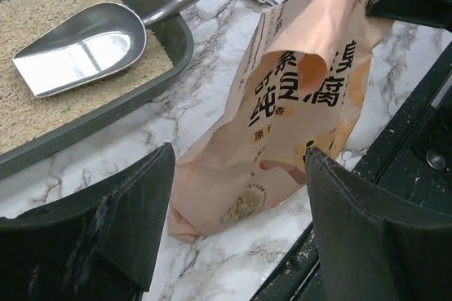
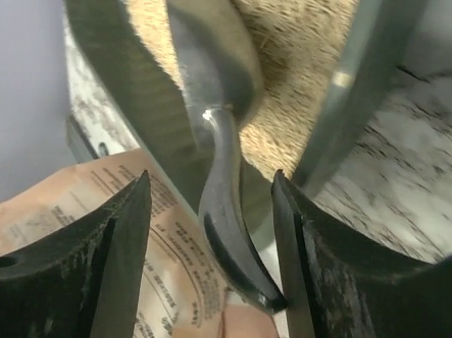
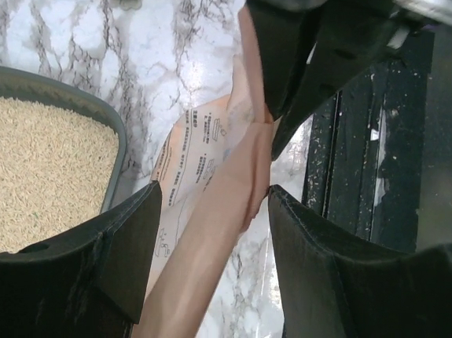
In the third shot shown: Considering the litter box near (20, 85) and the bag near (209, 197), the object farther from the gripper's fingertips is the litter box.
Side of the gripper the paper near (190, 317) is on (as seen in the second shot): left
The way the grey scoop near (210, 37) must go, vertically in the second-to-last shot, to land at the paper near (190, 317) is down.
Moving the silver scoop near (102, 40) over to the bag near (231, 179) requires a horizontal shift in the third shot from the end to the right.
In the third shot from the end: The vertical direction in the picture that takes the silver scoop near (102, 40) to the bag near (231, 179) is down.
